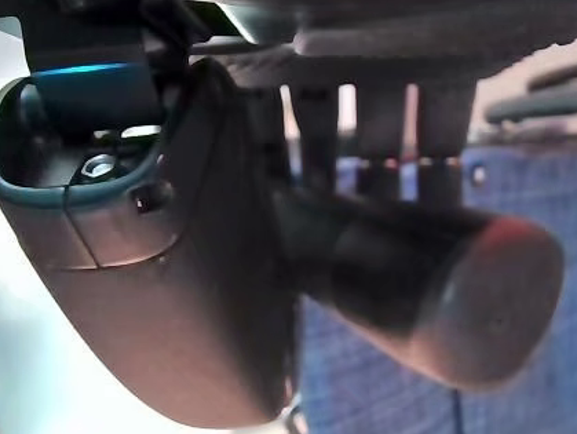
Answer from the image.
Which has the lower depth value, the surface at (389, 75) or the surface at (160, 240)?
Answer: the surface at (160, 240)
The surface at (216, 368) nearer to the lens than the surface at (167, 142)?
Answer: nope
Are the camera and the surface at (262, 15) separated by more than 7 centimetres?
Answer: nope
Estimate how far from the lens the surface at (366, 90) is. Report lengths in cm.
Answer: 11.1 centimetres
Could you estimate how far the surface at (439, 270) is from the camera (cm)?
Answer: 7.6 centimetres
What's the spatial distance between the surface at (160, 240) and the surface at (439, 270) (cm)?
Answer: 5.0 centimetres
